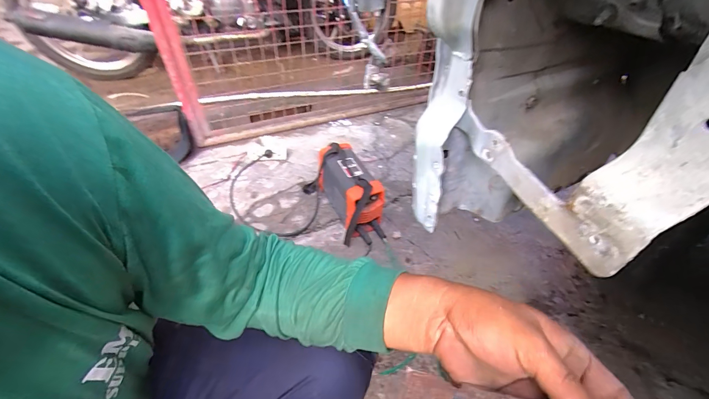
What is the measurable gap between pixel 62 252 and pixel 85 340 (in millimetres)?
59

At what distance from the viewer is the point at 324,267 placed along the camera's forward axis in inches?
12.70

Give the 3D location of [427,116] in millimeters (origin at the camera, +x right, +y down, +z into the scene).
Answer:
(100, -114, 432)

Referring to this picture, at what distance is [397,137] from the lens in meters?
1.39

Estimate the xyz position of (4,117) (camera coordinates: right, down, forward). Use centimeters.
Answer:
(-16.1, -3.7, 14.4)

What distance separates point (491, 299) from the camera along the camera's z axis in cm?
23.1

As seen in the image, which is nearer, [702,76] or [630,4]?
[702,76]

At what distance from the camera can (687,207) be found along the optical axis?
0.674 ft

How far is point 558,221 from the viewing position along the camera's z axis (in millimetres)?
288

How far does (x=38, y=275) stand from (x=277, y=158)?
1.10 meters

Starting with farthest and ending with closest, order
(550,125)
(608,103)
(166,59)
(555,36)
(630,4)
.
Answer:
(166,59)
(608,103)
(550,125)
(555,36)
(630,4)

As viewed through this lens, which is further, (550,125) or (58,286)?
(550,125)

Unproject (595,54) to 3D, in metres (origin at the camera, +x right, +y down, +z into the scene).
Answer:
(0.361, -0.218, 0.471)

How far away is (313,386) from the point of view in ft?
1.12

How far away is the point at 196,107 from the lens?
3.926 feet

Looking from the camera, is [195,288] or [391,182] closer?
[195,288]

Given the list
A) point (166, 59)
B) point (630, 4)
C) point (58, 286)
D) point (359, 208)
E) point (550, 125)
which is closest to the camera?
point (58, 286)

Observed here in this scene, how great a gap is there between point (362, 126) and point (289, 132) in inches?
13.31

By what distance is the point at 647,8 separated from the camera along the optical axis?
0.28 m

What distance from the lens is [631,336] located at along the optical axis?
2.621ft

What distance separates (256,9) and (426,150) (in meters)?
1.55

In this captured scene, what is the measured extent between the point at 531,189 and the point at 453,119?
13.7cm

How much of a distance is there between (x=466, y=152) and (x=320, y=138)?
971 mm
